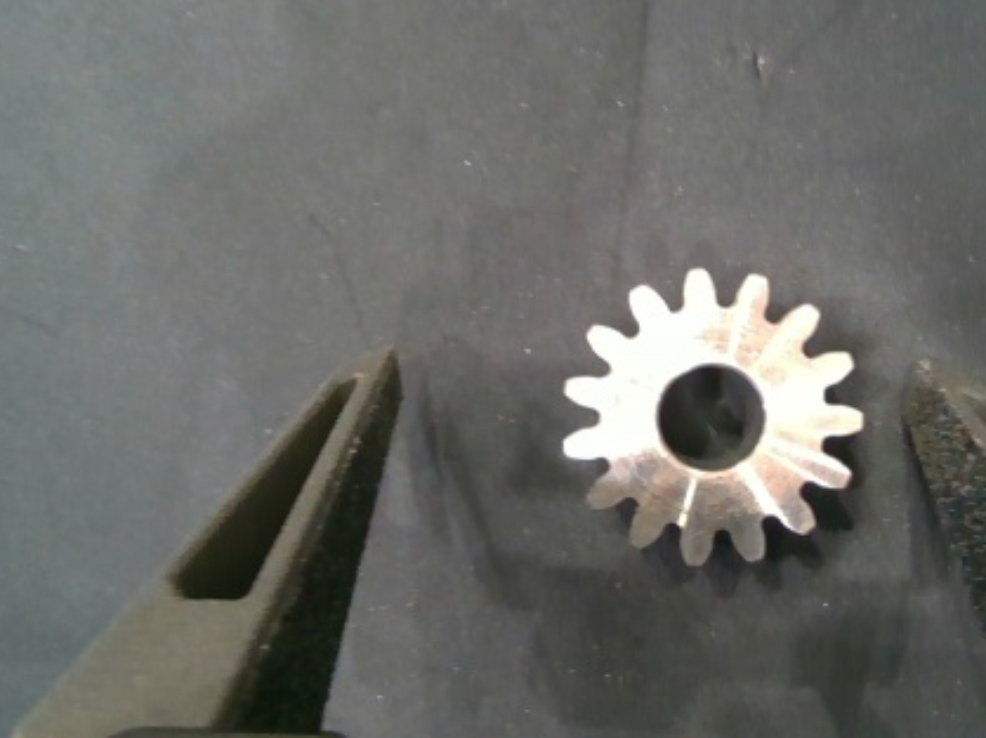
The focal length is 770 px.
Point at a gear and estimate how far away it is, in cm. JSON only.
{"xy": [718, 416], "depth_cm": 13.2}
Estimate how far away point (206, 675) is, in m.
0.07
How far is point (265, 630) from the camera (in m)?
0.07
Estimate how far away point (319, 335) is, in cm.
13.8
